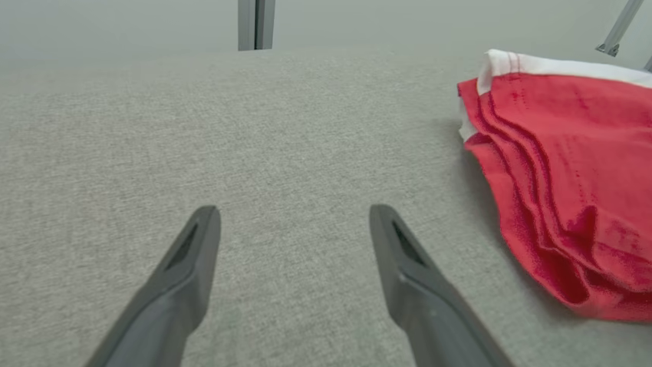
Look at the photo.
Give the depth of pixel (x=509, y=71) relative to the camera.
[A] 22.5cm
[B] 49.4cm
[A] 22.5cm
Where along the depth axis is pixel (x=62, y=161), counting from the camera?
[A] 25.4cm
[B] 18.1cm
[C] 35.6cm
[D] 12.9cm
[B] 18.1cm
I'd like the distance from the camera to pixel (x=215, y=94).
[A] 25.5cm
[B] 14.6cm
[A] 25.5cm
